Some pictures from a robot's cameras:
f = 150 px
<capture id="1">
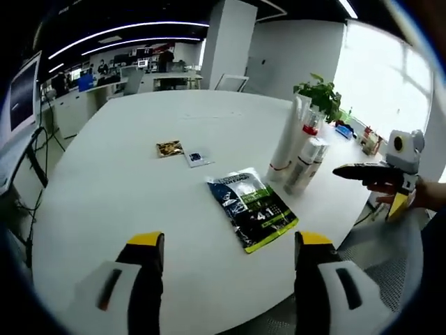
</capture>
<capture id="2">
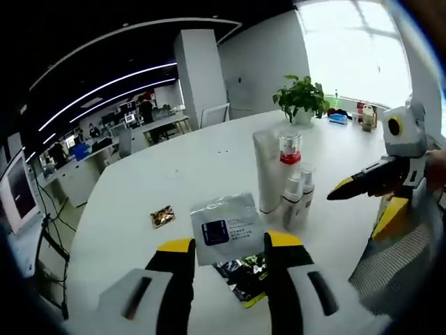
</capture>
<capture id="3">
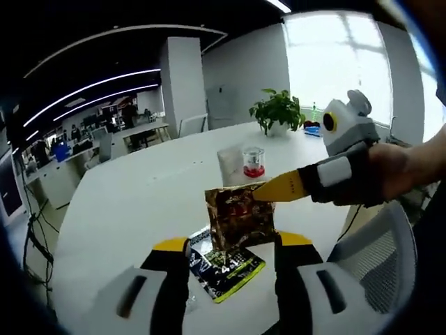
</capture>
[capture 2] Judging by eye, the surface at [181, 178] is 19.7 inches from the camera.
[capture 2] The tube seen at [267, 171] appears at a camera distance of 8.7 inches.
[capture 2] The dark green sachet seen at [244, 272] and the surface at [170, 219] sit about 8.8 inches from each other.
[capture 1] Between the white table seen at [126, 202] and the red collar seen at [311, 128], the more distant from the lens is the red collar.
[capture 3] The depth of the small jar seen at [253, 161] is 11.2 inches.
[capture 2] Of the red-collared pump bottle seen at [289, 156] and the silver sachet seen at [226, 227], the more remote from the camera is the red-collared pump bottle.
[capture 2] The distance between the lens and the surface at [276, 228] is 10.4 inches.
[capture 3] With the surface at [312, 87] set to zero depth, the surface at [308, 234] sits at -60.4 inches.
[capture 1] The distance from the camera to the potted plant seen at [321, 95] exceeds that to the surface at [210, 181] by 16.9 inches.
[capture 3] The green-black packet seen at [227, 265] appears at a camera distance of 9.0 inches.
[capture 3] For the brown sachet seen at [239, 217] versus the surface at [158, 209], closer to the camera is the brown sachet seen at [239, 217].
